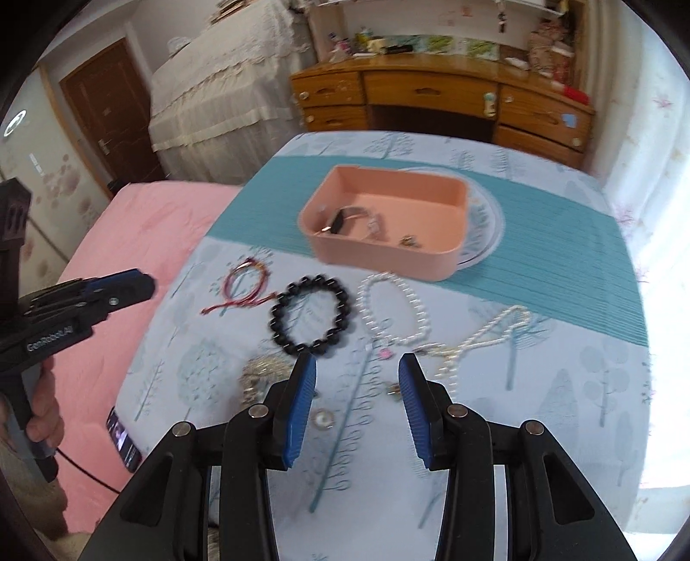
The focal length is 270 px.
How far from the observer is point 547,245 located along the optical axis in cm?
26.6

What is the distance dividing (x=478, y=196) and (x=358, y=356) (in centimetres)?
27.3

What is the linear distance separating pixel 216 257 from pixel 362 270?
0.733 ft

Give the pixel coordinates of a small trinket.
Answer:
[409, 241]

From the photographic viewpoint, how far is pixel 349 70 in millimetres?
727

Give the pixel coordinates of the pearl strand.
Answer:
(483, 334)

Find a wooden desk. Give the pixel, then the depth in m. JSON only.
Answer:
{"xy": [431, 90], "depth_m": 0.687}

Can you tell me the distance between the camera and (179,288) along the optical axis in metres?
0.335

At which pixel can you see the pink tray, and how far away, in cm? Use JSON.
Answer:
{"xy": [444, 261], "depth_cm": 24.0}

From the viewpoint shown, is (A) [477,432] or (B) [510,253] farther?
(B) [510,253]

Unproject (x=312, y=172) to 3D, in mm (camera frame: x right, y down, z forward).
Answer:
(-77, -216, 419)

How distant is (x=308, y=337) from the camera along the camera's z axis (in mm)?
259

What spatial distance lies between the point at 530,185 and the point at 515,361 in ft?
0.964

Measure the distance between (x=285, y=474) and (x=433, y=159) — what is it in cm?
47.8

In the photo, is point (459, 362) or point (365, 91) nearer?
point (459, 362)

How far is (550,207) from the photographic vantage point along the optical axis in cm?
29.8

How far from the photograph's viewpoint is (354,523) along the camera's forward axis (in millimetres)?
160

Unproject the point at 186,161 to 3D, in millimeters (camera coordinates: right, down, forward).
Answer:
(-1247, -994, 1449)

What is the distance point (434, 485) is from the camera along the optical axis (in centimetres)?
16.9

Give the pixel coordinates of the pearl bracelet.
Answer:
(394, 308)

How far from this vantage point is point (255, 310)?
11.34 inches

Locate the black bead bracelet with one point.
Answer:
(310,315)

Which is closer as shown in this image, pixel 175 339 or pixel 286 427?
pixel 286 427
